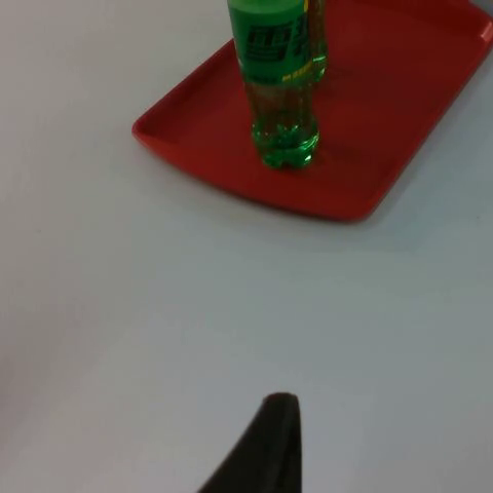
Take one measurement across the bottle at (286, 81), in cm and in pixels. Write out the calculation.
Real size ~ 5.6 cm
Edge pixels: (244, 85), (312, 80)
Apparent size = sqrt((312 - 244)**2 + (85 - 80)**2) = 68 px
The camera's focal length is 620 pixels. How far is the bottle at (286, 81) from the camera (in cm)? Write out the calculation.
Depth = focal length * real size / apparent size = 620 * 5.6 / 68 = 51.1 cm
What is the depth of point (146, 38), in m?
0.732
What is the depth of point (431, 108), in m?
0.620
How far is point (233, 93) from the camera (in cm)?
65.1
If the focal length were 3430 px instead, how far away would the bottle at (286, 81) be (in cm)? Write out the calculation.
Depth = focal length * real size / apparent size = 3430 * 5.6 / 68 = 282.5 cm
